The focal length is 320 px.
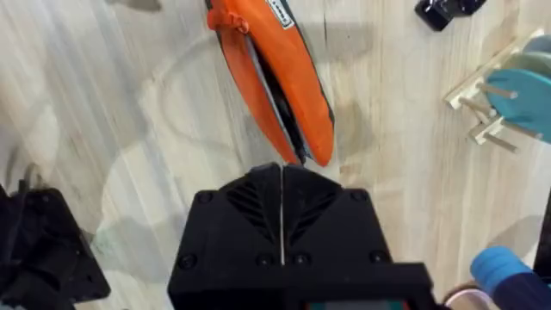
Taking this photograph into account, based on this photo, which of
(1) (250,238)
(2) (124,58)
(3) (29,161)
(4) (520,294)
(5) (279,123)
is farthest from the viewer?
(4) (520,294)

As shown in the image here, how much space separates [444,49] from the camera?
1.254 ft

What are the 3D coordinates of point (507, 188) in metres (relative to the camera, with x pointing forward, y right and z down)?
(0.471, 0.342, 0.057)

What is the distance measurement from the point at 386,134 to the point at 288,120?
17.4 centimetres

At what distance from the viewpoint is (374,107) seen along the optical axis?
40.6cm

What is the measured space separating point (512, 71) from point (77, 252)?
1.947ft

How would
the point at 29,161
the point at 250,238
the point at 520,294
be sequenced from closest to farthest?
the point at 250,238 → the point at 29,161 → the point at 520,294

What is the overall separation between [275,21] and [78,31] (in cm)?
22.3

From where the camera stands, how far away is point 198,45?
36.2cm

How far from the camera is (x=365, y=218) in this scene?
0.483ft

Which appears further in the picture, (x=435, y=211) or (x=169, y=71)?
(x=435, y=211)

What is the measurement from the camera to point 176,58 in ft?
1.202

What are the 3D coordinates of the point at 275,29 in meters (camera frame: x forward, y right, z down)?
(0.294, -0.003, -0.113)

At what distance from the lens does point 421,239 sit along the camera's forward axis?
498 millimetres

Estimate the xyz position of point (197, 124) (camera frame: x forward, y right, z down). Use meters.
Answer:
(0.399, -0.104, -0.033)

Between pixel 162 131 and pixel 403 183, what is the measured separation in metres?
0.340

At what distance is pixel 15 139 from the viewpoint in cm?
39.2

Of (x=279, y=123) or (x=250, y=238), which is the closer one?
(x=250, y=238)

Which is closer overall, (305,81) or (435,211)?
(305,81)

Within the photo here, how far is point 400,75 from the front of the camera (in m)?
0.391

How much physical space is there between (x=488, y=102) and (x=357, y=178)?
193 mm

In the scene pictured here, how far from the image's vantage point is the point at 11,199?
1.332ft
